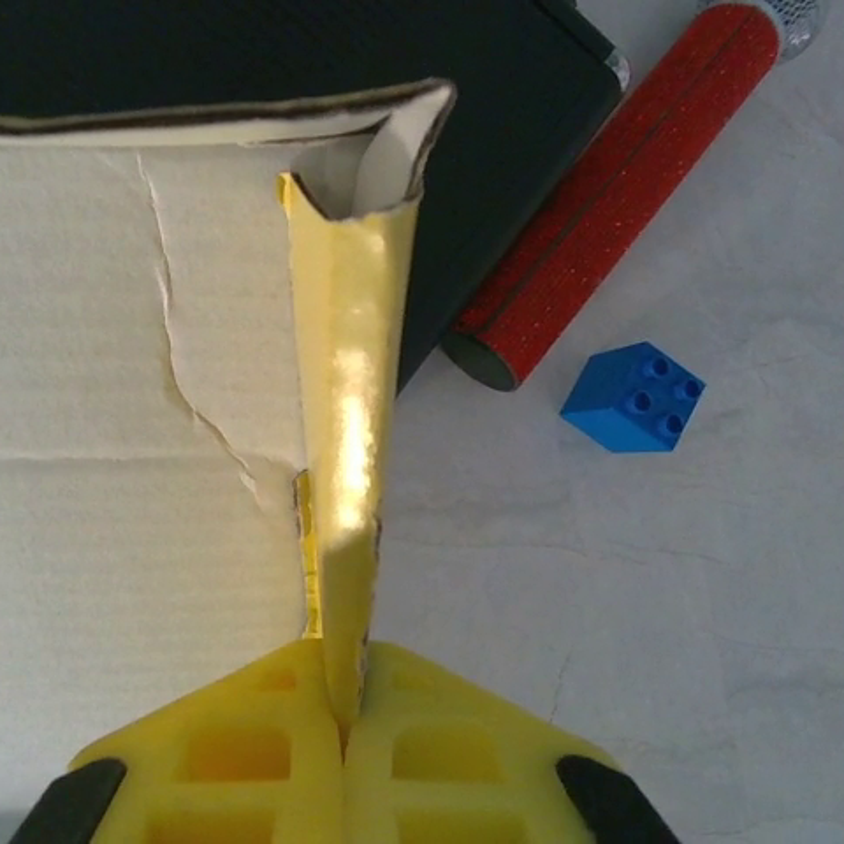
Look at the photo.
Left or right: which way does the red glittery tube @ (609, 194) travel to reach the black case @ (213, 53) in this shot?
left
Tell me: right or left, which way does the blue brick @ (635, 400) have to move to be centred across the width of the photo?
left
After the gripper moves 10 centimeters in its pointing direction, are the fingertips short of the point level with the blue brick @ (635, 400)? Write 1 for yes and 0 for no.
1
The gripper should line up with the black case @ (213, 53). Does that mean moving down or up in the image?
up
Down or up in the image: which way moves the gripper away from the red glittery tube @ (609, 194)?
down
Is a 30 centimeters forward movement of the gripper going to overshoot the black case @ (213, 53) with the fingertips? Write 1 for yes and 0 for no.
1
